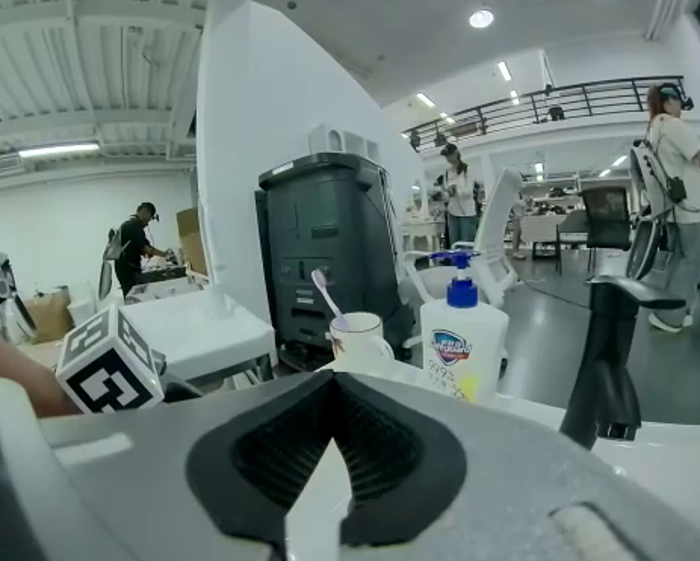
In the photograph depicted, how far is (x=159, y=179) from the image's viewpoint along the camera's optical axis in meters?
3.06

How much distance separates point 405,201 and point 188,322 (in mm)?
3730

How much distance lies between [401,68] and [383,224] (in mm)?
6487

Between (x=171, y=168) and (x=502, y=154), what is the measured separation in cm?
674.6

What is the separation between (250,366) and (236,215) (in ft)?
2.53

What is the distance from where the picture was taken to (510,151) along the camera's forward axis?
406.9cm

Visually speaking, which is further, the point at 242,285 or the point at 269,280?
the point at 269,280

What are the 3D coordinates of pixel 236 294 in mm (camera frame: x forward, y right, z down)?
(1006, -534, 70)

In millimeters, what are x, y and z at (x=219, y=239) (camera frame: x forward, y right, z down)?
(924, -584, -179)

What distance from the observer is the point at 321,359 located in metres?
1.05

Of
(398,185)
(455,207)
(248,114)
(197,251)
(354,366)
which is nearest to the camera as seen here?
(354,366)

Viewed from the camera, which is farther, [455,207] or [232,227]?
[455,207]

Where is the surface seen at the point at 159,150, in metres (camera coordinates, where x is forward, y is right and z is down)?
(2.811, -3.261, -2.205)

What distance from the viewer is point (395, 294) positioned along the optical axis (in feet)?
3.73

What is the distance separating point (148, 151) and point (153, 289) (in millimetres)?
3600

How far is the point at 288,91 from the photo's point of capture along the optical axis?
1.85m

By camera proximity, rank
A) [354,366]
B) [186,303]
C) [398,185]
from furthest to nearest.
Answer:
[398,185]
[186,303]
[354,366]

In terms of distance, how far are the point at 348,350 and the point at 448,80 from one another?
7.24 m

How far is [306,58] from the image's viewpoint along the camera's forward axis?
6.398 ft

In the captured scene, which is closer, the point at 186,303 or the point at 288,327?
the point at 186,303

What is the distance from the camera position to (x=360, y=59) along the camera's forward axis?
431.6 cm

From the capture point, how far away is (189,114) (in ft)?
6.20

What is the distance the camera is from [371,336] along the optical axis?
1.011 feet
